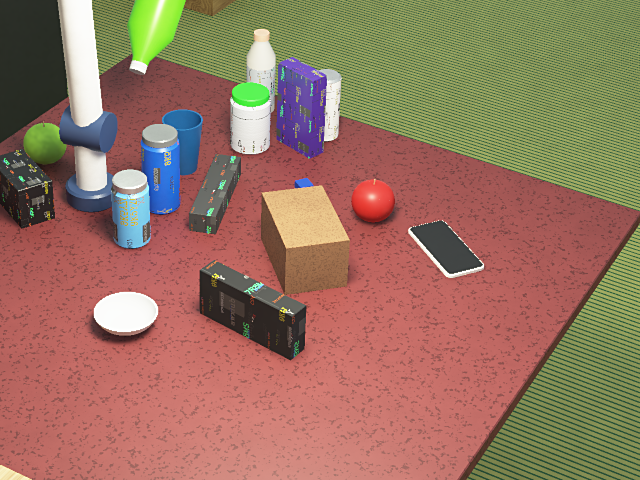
**By what amount is the bottle at (262, 63) deeper than the bowl at (126, 313) (centimetres)?**
46

**From the camera, how far is the phone at (446, 249) (centimetres)?**
247

**Say the depth of the box at (252, 309). Answer in centimetres.**
223

**What's the depth to the spot at (378, 187) (centimetres)?**
251

**Give the depth of the spot at (378, 257) relative to the camera. Answer in centimetres.**
246

**From the camera's point of view, is the spot at (573, 74) or the spot at (64, 17) farther away?**
spot at (573, 74)

**How far off is the spot at (308, 205) from whoever took this picture (centimetres)?**
241

**Which is closer: the spot at (122, 137), the spot at (405, 20)?**
spot at (122, 137)

